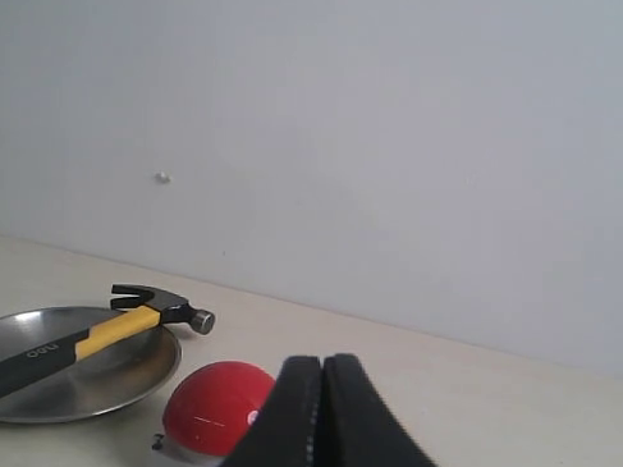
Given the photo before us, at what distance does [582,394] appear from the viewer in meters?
0.622

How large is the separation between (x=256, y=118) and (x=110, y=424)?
1.199 feet

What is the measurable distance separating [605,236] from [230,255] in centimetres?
42.2

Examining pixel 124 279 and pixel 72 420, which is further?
pixel 124 279

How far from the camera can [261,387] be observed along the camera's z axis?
44.9 cm

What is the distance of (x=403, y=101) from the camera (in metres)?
0.658

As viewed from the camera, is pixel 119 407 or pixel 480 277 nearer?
pixel 119 407

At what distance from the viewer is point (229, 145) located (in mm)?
740

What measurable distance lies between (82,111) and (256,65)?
0.247 m

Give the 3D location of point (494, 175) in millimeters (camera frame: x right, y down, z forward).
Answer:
(188, -59, 649)

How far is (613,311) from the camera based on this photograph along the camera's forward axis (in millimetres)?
647

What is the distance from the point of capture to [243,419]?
43.1cm

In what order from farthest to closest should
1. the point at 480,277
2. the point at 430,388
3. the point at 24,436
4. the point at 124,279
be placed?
the point at 124,279
the point at 480,277
the point at 430,388
the point at 24,436

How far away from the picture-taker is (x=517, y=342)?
690mm

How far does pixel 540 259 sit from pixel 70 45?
60.1cm

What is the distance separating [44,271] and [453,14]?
562 millimetres

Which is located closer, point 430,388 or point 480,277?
point 430,388

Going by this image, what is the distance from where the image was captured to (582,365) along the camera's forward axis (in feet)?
2.208

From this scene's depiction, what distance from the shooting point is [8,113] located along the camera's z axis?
83.3cm

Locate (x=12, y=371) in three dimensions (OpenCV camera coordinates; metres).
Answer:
(-0.214, 0.099, 0.458)

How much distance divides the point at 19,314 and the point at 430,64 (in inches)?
18.92

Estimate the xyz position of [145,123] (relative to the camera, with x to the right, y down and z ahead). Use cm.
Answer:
(-20.3, -13.4, 77.0)

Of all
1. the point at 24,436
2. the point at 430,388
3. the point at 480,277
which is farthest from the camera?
the point at 480,277
